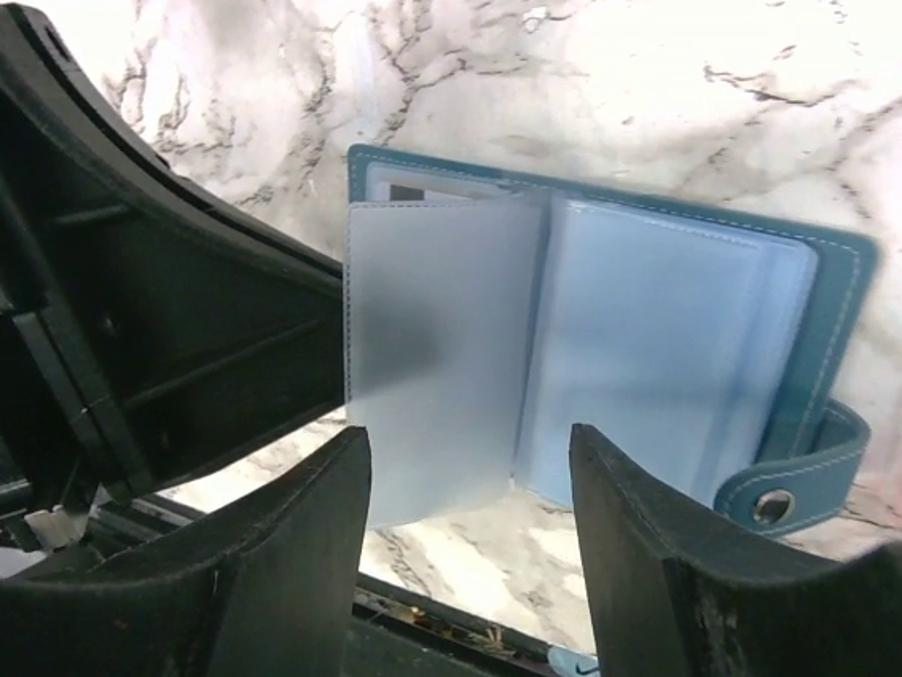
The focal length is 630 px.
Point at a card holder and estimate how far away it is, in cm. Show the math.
Location: (689, 327)
Opposite edges: (349, 336), (843, 348)
Size in the image = √((843 − 349)² + (348 − 336)²) = 494 px
Physical size ≈ 12.0 cm
Distance from the camera = focal length × physical size / size in the image = 630 × 12.0 / 494 = 15.3 cm
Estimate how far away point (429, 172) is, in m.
0.194
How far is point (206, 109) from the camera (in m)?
0.245
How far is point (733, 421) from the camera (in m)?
0.165
